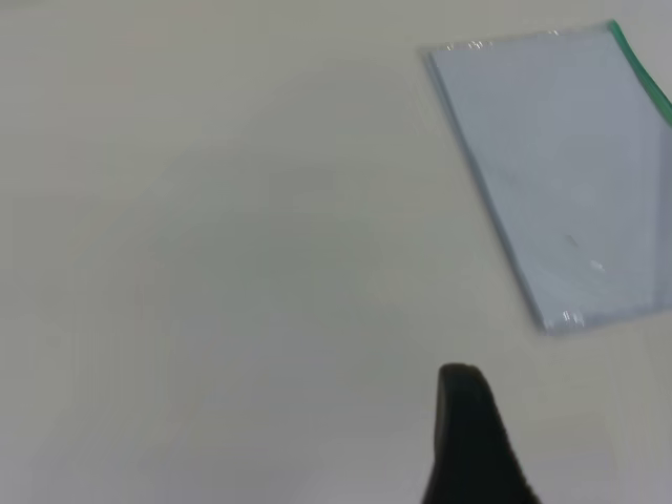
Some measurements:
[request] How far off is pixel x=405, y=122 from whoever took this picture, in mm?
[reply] 611 millimetres
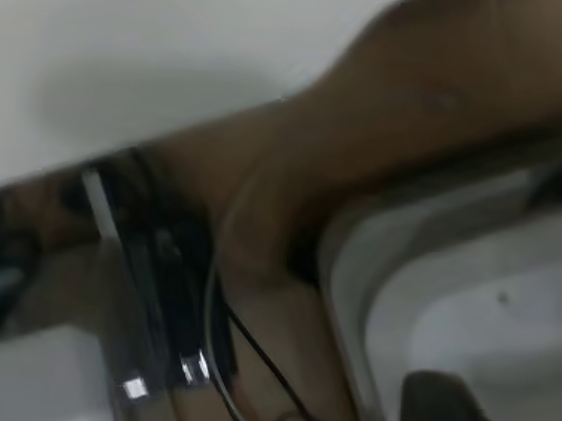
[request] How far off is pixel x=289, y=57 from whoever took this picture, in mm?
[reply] 386 millimetres
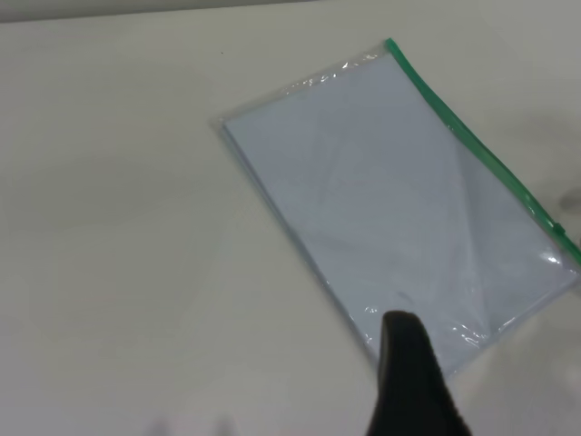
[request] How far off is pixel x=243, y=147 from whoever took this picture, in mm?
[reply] 535 millimetres
